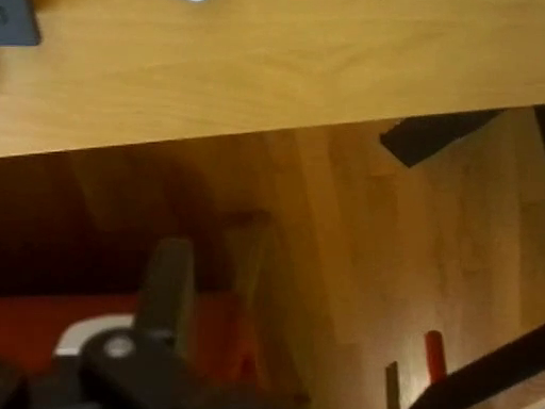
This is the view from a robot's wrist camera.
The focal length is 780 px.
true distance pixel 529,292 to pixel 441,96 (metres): 1.09
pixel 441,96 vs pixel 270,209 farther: pixel 270,209
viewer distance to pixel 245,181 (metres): 1.40
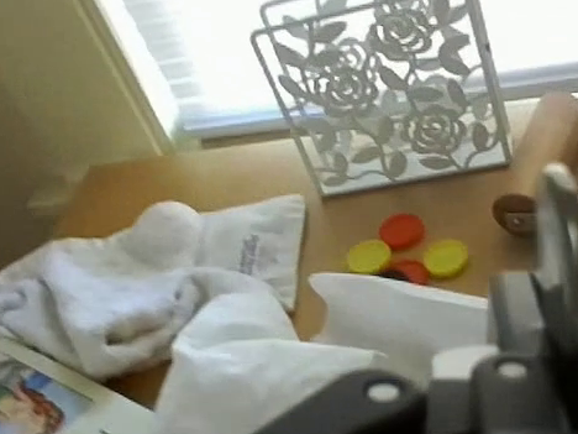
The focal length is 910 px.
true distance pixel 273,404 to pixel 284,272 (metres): 0.16
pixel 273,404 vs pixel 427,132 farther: pixel 427,132
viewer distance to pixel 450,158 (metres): 0.69
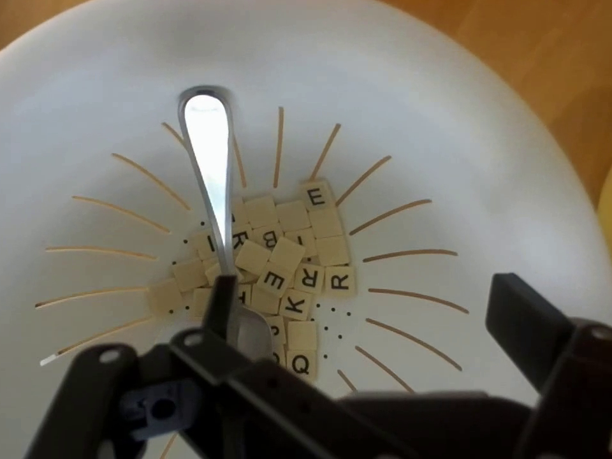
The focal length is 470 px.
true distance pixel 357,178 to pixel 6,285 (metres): 0.19
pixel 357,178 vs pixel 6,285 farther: pixel 357,178
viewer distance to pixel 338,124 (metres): 0.23
